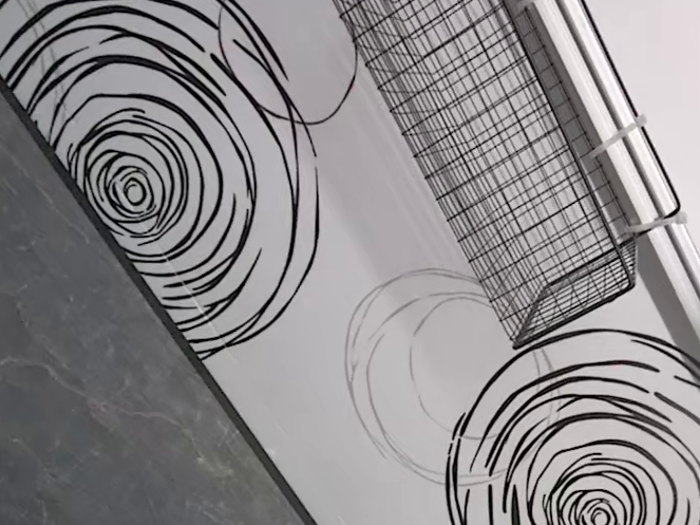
the spot at pixel (437, 336) distance from lens	65.9 centimetres
the spot at pixel (352, 407) depth estimate	69.5 centimetres
the spot at pixel (247, 329) range from camera	71.6 centimetres
distance the spot at pixel (561, 268) to the spot at pixel (358, 304)	19.4 centimetres
the spot at pixel (561, 268) depth value	58.3 centimetres
distance between the spot at pixel (75, 30) and the spot at pixel (352, 407)	37.0 centimetres
